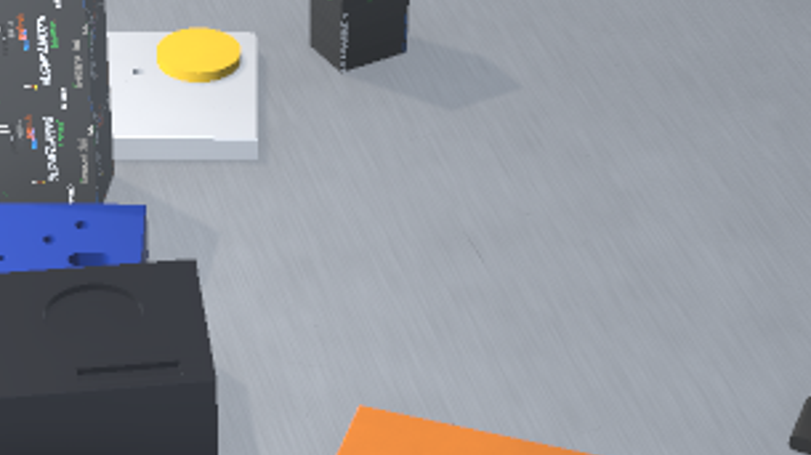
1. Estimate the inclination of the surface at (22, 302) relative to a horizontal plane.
around 0 degrees
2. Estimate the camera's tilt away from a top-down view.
around 54 degrees
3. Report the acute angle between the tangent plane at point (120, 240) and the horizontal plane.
around 1 degree
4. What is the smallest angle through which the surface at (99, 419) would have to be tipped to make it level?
around 90 degrees
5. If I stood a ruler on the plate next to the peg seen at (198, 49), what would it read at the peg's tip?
around 0.6 cm
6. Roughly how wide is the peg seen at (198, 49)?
around 4.6 cm
